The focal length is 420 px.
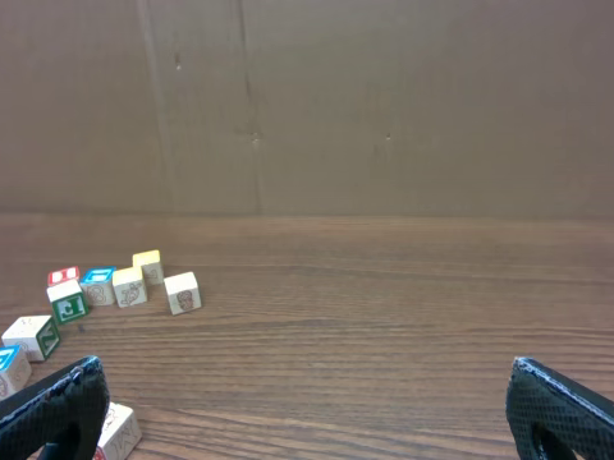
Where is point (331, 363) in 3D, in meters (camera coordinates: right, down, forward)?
(0.021, 0.115, 0.356)

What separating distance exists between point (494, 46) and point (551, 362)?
0.377m

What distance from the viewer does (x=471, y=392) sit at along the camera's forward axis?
1.052ft

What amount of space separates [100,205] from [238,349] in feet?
1.502

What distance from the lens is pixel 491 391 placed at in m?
0.321

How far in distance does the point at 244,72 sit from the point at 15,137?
41.1 centimetres

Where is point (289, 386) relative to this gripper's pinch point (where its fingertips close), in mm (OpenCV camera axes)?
(-13, 93, 242)

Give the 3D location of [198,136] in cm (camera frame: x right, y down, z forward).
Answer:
(-16.1, -14.0, 61.8)

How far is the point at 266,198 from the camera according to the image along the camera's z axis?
645 millimetres

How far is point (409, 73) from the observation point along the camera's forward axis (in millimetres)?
537

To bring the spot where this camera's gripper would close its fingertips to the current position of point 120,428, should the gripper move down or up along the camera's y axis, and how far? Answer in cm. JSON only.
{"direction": "down", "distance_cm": 9.9}

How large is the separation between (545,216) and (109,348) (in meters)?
0.580

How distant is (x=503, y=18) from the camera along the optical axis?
0.496m

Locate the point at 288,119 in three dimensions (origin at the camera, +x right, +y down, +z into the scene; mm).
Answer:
(-26, -157, 586)

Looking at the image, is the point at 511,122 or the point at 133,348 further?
the point at 511,122

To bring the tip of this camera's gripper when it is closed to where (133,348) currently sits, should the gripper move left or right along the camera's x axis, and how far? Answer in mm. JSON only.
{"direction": "left", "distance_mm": 161}

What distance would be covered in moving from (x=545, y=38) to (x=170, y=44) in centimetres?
48.3

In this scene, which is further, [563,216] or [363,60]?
[563,216]

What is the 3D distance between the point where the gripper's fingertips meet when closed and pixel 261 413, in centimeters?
24.4

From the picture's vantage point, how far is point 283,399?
325 mm

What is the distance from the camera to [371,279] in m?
0.472

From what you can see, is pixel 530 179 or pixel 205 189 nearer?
pixel 530 179

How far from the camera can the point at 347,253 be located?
531mm

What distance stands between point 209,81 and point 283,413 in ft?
1.495

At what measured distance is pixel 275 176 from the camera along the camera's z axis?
62.7cm

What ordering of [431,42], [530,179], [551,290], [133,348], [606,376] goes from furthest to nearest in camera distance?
1. [530,179]
2. [431,42]
3. [551,290]
4. [133,348]
5. [606,376]

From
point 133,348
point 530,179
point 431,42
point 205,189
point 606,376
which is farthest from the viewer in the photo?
point 205,189
